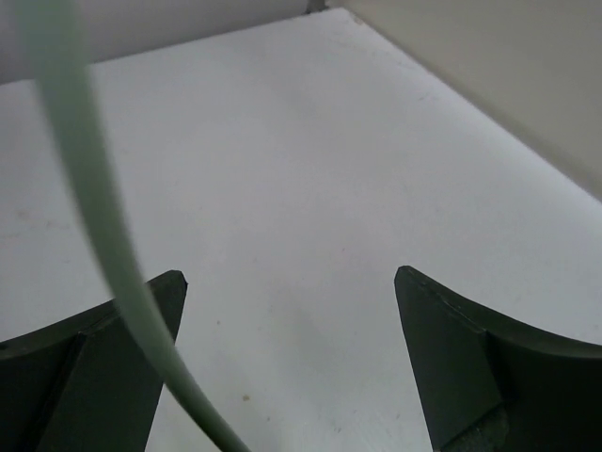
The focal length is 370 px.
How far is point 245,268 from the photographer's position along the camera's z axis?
1.220 feet

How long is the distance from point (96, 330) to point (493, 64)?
60.6cm

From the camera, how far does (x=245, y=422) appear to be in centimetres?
29.2

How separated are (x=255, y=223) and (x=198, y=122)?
0.18 meters

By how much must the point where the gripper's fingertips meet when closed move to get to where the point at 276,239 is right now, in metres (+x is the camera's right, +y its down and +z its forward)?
(-0.023, -0.008, 0.246)

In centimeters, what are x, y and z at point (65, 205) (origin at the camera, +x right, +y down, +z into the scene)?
(-25.7, -2.5, 39.8)

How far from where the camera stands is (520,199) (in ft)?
1.51

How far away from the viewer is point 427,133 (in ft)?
1.70

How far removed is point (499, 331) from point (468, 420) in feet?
0.07

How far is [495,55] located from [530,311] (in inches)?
14.37

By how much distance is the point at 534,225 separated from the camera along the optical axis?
0.44 metres

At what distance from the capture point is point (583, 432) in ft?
0.17

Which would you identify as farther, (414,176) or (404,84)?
(404,84)

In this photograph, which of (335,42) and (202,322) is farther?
(335,42)

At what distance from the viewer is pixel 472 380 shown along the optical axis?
80mm

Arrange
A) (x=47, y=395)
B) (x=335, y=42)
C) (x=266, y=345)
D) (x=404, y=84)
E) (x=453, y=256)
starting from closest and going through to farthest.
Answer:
1. (x=47, y=395)
2. (x=266, y=345)
3. (x=453, y=256)
4. (x=404, y=84)
5. (x=335, y=42)

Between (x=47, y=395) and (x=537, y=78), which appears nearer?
(x=47, y=395)

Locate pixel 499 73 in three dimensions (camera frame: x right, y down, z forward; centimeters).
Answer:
(28.1, -22.2, 52.8)

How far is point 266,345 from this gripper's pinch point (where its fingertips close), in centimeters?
20.0

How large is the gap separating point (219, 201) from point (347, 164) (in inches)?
6.55

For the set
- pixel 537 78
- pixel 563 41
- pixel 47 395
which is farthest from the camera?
pixel 537 78

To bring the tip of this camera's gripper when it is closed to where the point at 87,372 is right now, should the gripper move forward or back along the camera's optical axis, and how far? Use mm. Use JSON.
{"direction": "back", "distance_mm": 69}

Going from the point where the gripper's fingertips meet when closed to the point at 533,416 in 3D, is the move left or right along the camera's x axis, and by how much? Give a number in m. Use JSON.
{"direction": "right", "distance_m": 0.043}

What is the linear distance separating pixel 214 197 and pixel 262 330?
16.5cm

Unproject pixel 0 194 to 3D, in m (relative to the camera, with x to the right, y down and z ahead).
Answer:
(-0.329, -0.037, 0.399)

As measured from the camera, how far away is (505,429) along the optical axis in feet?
0.23

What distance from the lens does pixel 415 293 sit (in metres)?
0.12
